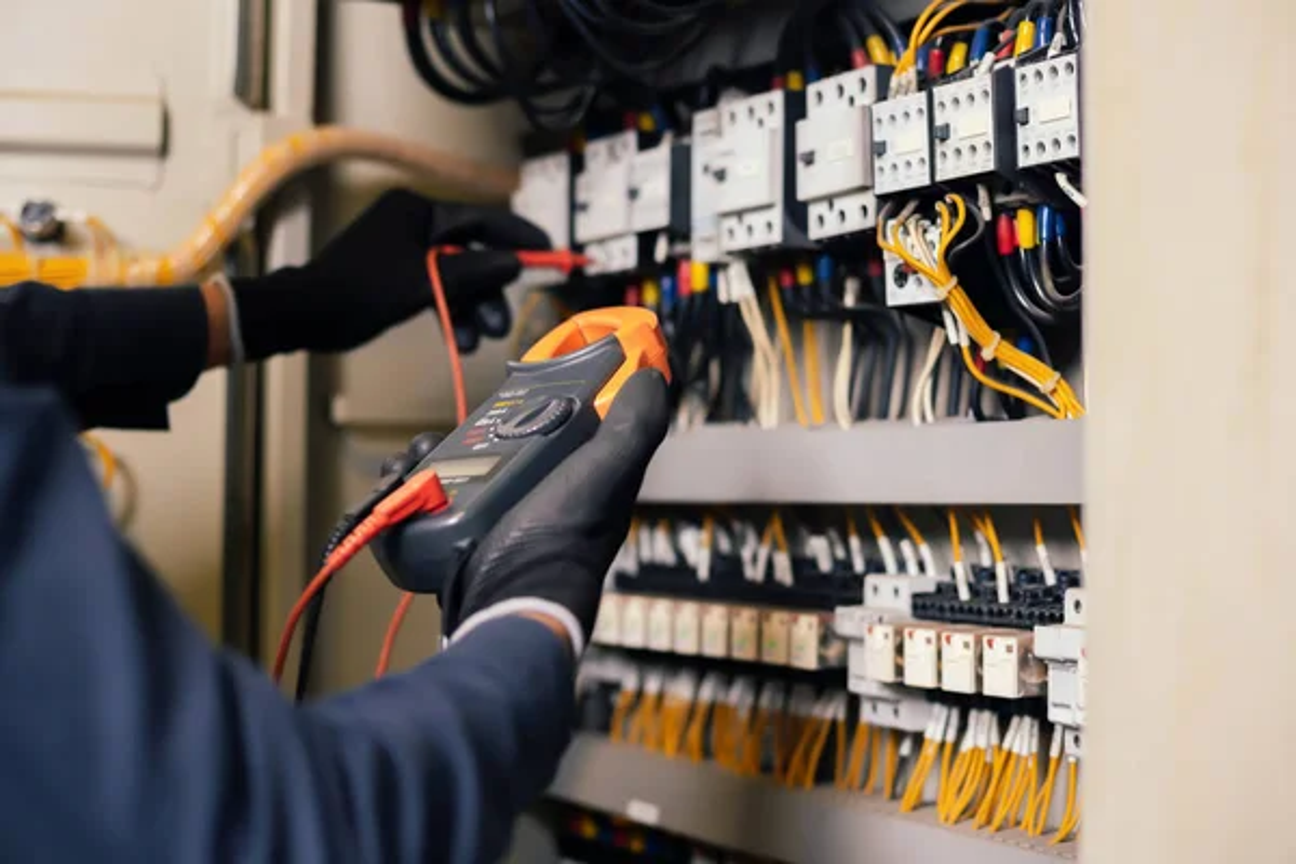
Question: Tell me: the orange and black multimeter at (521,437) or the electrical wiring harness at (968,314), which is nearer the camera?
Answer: The orange and black multimeter, it seems.

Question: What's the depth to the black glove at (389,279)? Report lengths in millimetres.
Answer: The depth is 1305 millimetres.

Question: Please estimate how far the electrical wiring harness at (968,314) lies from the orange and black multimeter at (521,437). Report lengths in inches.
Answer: Close to 12.3 inches.

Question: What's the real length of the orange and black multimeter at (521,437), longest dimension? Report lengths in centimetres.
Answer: Roughly 18.2 centimetres at its longest.

